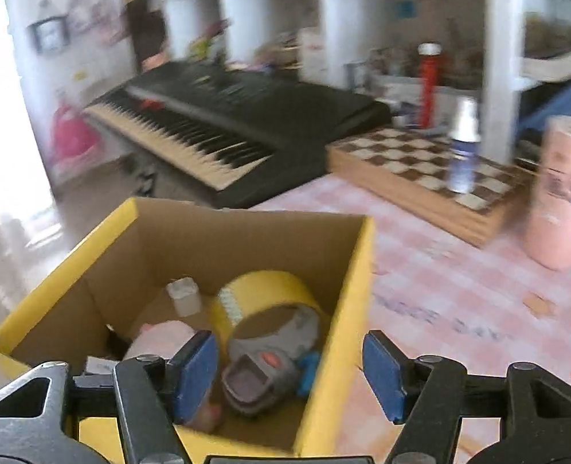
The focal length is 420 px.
**Where in the image do you see a yellow tape roll, and how far from the camera (in mm)?**
x=266, y=304, 321 mm

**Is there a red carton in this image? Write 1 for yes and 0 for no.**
0

**Say how far the tablecloth at pixel x=446, y=304 is from pixel x=135, y=119. Answer in mm.**
874 mm

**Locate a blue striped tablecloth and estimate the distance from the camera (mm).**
not visible

**distance from camera to pixel x=276, y=374 (mm)?**
311 mm

